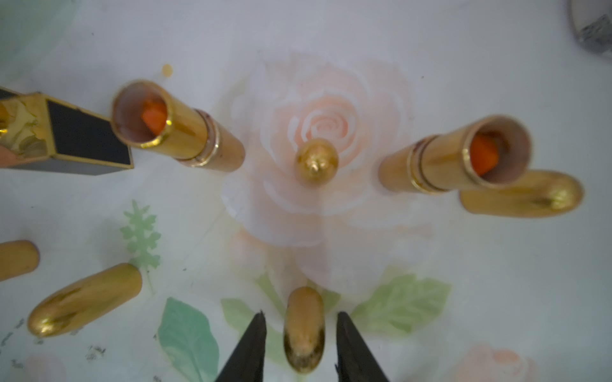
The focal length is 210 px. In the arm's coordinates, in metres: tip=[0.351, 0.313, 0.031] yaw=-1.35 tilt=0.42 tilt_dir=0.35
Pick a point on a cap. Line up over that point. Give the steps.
Cap: pixel (303, 329)
Spot straight below the gripper: (301, 321)
Offset right in the image ≈ 0.001 m
Offset up in the image ≈ 0.002 m
Image right, in the arm's axes = (cos(yaw), sin(yaw)) = (cos(-1.35), sin(-1.35)) = (0.219, -0.976)
Image up, in the arm's axes = (-sin(yaw), cos(yaw)) = (0.976, 0.219)
Move = offset right × image right + offset up × image up = 0.001 × (0.219, -0.976) + 0.002 × (0.976, 0.219) = (0.002, -0.001) m
Goal = tip + move = (0.351, 0.313) + (0.002, -0.001) = (0.353, 0.312) m
Length of the move = √(0.002² + (-0.001)²) = 0.002 m
Lined up already (within 0.02 m)? 0.002 < 0.02, so yes
